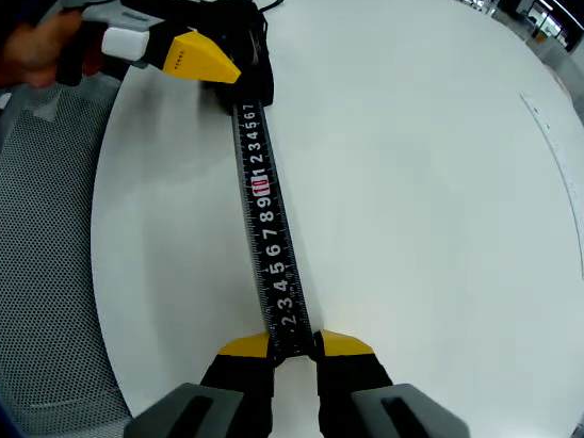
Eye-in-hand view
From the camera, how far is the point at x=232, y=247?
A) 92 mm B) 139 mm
B
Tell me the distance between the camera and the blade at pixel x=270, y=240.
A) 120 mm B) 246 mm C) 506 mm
A
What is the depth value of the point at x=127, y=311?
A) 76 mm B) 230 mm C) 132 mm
C
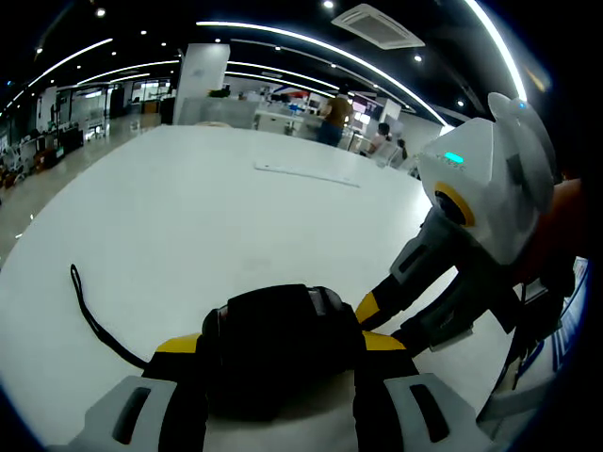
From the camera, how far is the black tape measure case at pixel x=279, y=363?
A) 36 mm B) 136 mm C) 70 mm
C
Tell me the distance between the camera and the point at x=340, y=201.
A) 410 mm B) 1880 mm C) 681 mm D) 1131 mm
A
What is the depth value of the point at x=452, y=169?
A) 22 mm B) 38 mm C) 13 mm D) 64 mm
D
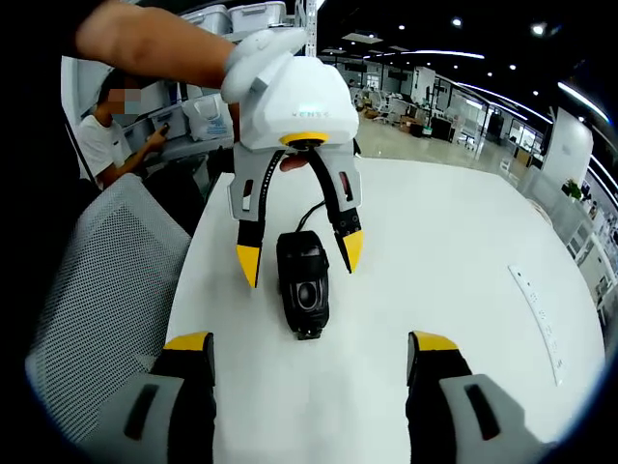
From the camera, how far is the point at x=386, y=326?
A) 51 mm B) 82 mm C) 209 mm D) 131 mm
C
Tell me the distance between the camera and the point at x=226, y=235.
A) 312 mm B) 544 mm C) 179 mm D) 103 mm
A
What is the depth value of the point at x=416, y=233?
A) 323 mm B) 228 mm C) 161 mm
A
